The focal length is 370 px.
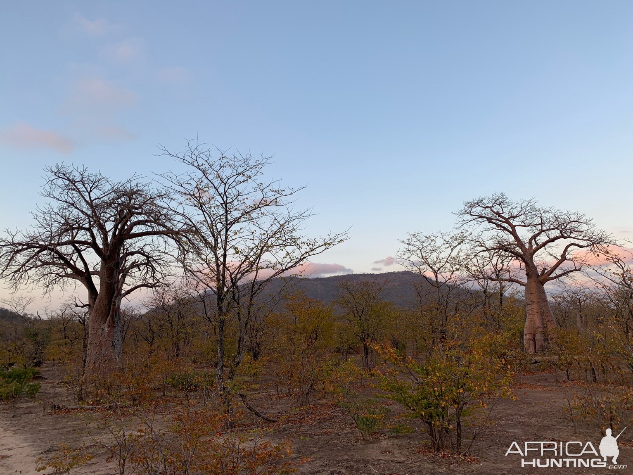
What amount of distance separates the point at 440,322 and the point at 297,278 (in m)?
7.27

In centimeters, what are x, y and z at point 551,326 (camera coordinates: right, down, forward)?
(1168, 444, 1826)

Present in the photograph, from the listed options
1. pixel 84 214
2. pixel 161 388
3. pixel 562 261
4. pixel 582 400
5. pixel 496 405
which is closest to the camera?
pixel 582 400

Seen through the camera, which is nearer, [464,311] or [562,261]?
[464,311]

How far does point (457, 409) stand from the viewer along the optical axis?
541 centimetres

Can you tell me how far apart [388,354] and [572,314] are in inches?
1233

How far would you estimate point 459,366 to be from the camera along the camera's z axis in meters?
5.30

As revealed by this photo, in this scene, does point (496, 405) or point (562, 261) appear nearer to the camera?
point (496, 405)

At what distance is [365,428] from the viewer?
667 cm

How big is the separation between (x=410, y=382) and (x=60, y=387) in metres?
16.7

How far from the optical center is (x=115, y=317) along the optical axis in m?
13.2

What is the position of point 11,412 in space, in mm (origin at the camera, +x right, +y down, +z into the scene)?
(-9073, 5213, 10910)

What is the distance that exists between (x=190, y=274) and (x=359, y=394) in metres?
6.01

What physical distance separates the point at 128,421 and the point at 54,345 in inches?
758

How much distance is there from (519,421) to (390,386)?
3880 mm

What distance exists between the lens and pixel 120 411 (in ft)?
33.2

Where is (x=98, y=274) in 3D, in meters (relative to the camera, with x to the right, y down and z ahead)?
(-7.97, 1.36, 13.43)

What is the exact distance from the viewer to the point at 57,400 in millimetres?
12823

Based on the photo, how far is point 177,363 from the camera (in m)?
14.6

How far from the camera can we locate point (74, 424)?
9.21 metres

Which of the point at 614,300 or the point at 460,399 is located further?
the point at 614,300

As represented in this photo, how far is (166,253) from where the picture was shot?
489 inches

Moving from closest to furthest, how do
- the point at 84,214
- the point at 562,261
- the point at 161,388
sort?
the point at 84,214 → the point at 161,388 → the point at 562,261
